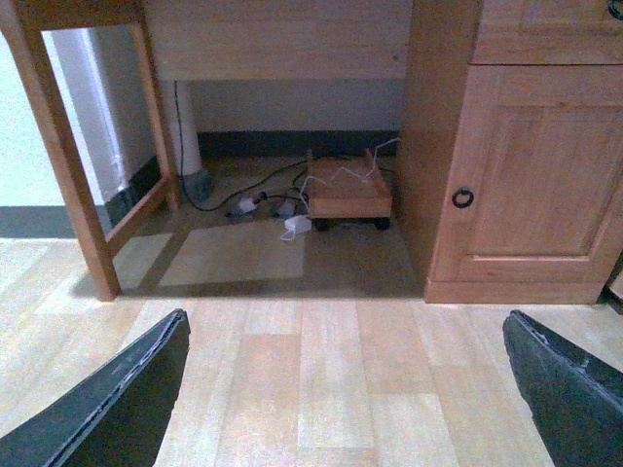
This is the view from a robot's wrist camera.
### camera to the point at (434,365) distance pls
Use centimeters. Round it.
I'd estimate 76 centimeters.

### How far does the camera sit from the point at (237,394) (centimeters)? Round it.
71 centimeters from the camera.

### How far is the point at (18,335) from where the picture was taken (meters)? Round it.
0.84 meters.

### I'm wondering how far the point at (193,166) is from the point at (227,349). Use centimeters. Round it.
Approximately 83 centimeters.

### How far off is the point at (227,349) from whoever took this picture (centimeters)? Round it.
I'd say 80 centimeters.

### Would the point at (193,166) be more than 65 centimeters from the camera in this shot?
yes

